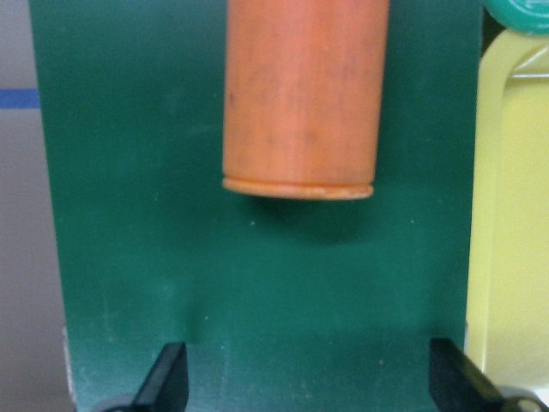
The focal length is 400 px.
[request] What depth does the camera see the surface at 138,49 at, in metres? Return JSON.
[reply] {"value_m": 0.133}
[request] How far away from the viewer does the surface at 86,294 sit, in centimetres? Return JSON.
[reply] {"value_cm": 14.6}
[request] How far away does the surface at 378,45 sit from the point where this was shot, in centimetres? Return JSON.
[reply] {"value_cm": 11.7}
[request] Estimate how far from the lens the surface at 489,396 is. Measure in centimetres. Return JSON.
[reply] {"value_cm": 10.9}
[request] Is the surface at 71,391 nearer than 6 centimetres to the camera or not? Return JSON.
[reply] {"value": false}
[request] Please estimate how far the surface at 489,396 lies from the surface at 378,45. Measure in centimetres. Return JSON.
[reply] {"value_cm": 10.3}
